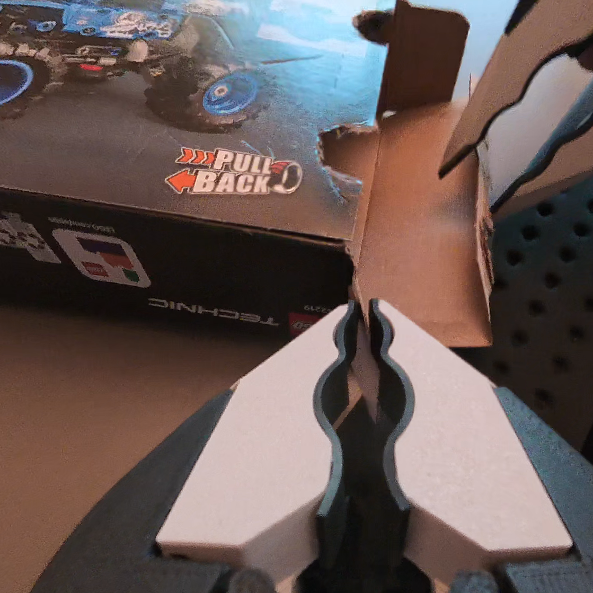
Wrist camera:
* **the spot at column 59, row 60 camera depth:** 8.2 inches
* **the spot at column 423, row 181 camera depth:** 9.2 inches
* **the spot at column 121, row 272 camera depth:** 7.6 inches
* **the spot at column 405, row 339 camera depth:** 4.2 inches
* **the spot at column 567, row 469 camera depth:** 2.6 inches
